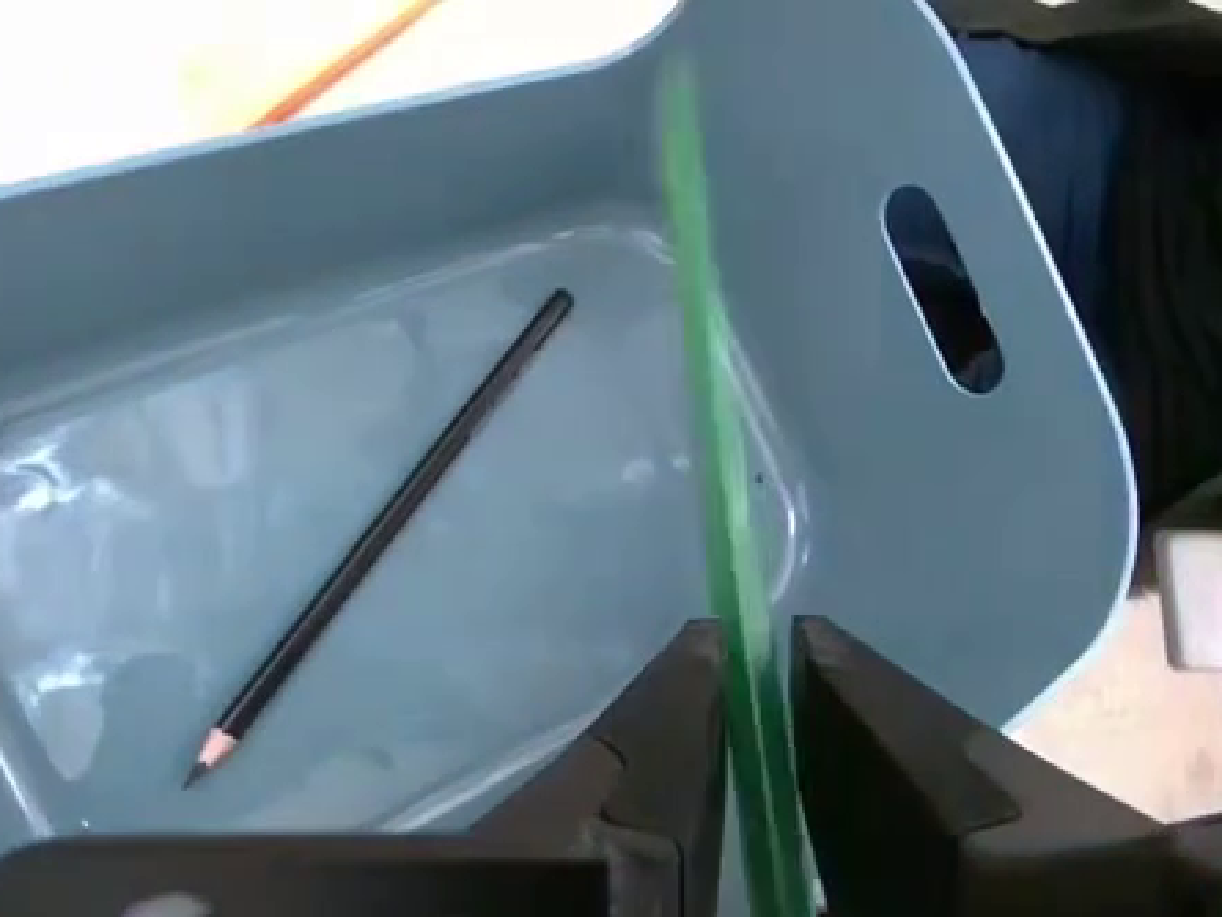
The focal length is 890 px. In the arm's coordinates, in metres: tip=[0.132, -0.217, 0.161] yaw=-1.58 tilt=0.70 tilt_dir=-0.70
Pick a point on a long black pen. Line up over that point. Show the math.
Long black pen: pixel (396, 512)
Where the gripper would land: (432, 658)
Gap right in the image: about -0.012 m
Gap up in the image: about 0.042 m
Image right, in the arm's axes = (cos(yaw), sin(yaw)) = (cos(-1.58), sin(-1.58)) = (-0.009, -1.000)
Image up, in the arm's axes = (-sin(yaw), cos(yaw)) = (1.000, -0.009)
Move = gap right * image right + gap up * image up = -0.012 * (-0.009, -1.000) + 0.042 * (1.000, -0.009) = (0.042, 0.012) m
New position = tip + move = (0.132, -0.217) + (0.042, 0.012) = (0.174, -0.205) m
Distance to move = sqrt(0.042^2 + 0.012^2) = 0.044 m
Lined up to begin with (within 0.02 m)? 0.044 >= 0.02, so no
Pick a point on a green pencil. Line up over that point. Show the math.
Green pencil: pixel (767, 805)
Where the gripper would land: (432, 658)
Gap right in the image: about -0.007 m, after correcting for the viewing angle (in raw pixels, the point is right of the landing spot)
Gap up in the image: about -0.015 m
Image right, in the arm's axes = (cos(yaw), sin(yaw)) = (cos(-1.58), sin(-1.58)) = (-0.009, -1.000)
Image up, in the arm's axes = (-sin(yaw), cos(yaw)) = (1.000, -0.009)
Move = gap right * image right + gap up * image up = -0.007 * (-0.009, -1.000) + (-0.015) * (1.000, -0.009) = (-0.015, 0.007) m
New position = tip + move = (0.132, -0.217) + (-0.015, 0.007) = (0.117, -0.210) m
Distance to move = sqrt((-0.015)^2 + 0.007^2) = 0.017 m
Lined up to begin with (within 0.02 m)? 0.017 < 0.02, so yes
